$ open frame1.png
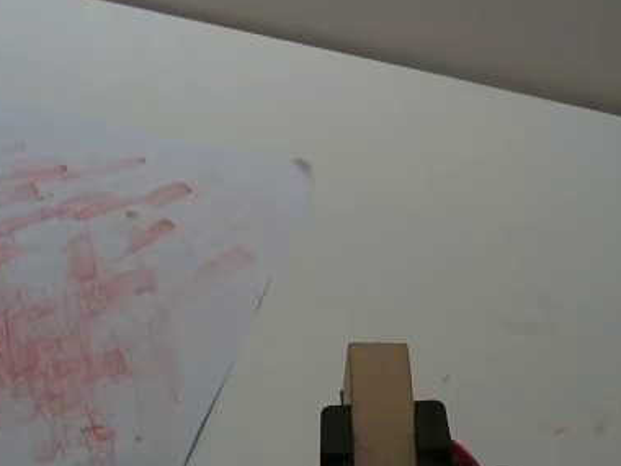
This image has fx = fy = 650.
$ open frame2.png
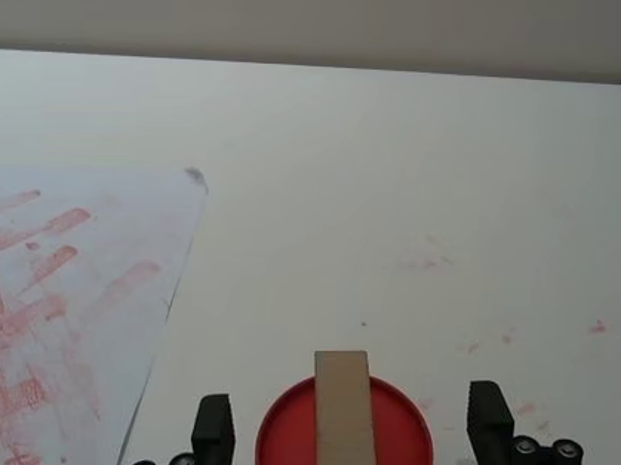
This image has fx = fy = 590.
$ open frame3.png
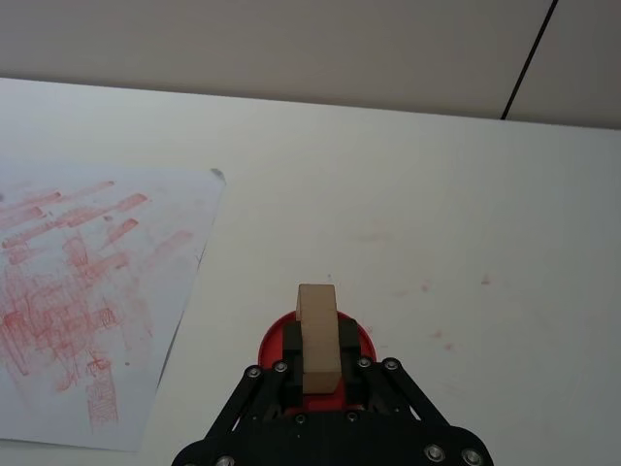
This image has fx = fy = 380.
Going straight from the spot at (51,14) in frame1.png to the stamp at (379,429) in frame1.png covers 39.6 centimeters.
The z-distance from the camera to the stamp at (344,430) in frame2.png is 19.1 centimeters.
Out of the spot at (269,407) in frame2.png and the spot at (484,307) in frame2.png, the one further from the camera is the spot at (484,307) in frame2.png.
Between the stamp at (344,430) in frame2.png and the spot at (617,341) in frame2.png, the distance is 14.2 centimeters.
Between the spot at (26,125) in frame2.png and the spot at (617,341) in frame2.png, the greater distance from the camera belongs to the spot at (26,125) in frame2.png.
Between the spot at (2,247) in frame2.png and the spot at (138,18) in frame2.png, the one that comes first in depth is the spot at (2,247) in frame2.png.
